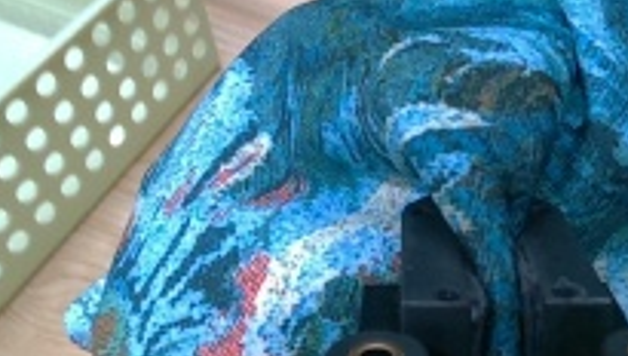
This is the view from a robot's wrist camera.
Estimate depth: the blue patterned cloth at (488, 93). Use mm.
88 millimeters
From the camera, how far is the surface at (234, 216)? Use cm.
10.4 centimeters
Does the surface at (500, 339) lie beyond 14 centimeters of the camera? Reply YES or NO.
NO
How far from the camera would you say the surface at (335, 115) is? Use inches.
4.1 inches
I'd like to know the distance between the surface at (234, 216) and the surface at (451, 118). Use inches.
1.5 inches
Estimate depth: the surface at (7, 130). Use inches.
10.0 inches
